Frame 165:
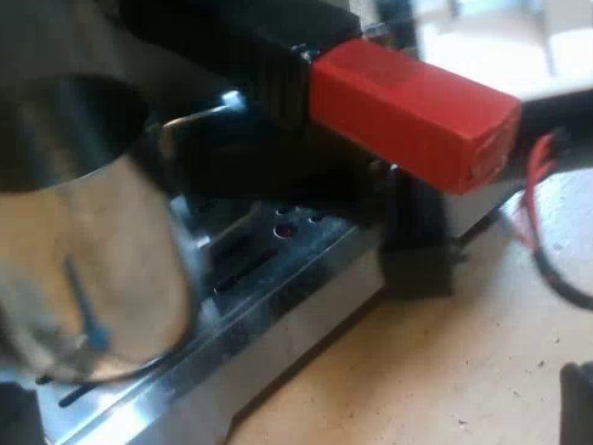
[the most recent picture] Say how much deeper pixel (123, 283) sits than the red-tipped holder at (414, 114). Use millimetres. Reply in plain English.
About 114 millimeters further away.
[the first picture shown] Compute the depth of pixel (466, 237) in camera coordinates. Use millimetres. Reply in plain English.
418 millimeters or so.
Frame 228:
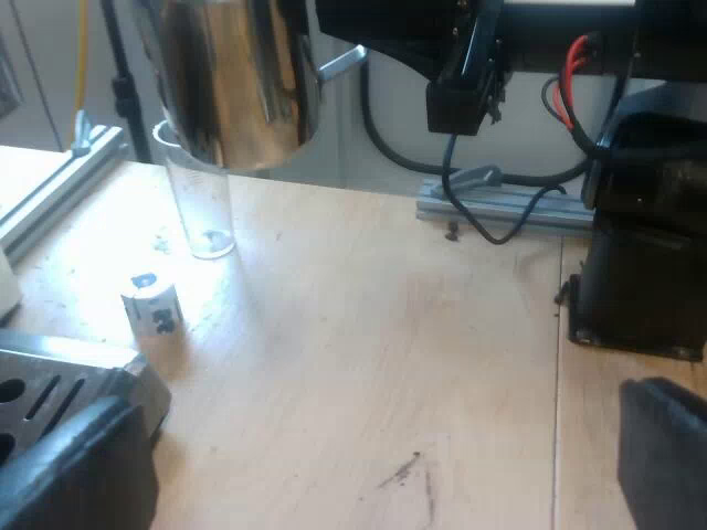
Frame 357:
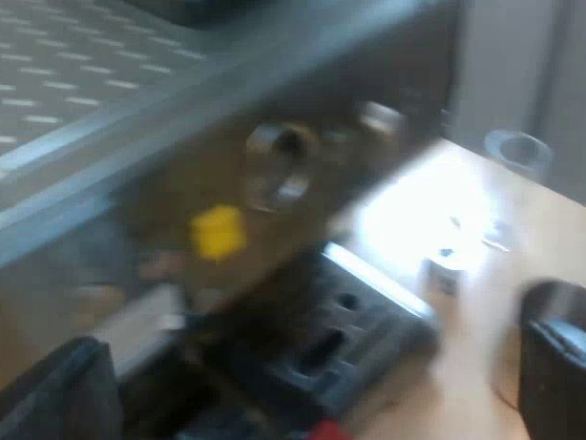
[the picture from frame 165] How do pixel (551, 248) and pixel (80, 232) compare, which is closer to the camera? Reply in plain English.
The closer one is pixel (80, 232).
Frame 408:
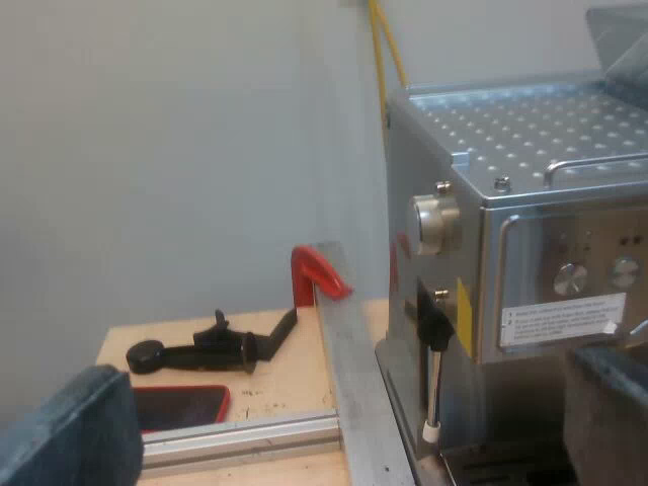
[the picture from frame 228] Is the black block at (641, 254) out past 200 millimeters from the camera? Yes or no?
yes
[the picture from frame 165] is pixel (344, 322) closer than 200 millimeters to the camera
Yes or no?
no
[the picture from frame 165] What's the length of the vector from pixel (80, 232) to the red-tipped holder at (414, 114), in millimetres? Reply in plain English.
Straight line: 146 millimeters.
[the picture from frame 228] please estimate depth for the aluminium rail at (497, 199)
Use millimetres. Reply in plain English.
It's roughly 628 millimeters from the lens.
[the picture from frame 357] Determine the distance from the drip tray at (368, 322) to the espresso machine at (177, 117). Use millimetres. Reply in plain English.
The distance is about 306 millimeters.
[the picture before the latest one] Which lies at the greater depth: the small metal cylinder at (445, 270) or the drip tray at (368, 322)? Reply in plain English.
I think the small metal cylinder.
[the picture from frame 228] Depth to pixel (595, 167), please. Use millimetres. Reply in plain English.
It's roughly 418 millimeters from the lens.
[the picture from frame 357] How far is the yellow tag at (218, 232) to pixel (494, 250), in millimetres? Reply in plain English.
It's about 449 millimeters.
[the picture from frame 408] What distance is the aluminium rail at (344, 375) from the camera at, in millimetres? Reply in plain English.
Roughly 619 millimeters from the viewpoint.
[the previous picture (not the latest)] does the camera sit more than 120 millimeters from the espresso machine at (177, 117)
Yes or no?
yes
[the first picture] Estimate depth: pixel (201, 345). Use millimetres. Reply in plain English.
I'd say 290 millimeters.
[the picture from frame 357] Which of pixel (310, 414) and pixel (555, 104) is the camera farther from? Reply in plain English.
Pixel (555, 104) is further.
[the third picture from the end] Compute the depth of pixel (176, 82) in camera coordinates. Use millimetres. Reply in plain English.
The camera is 314 millimeters from pixel (176, 82).
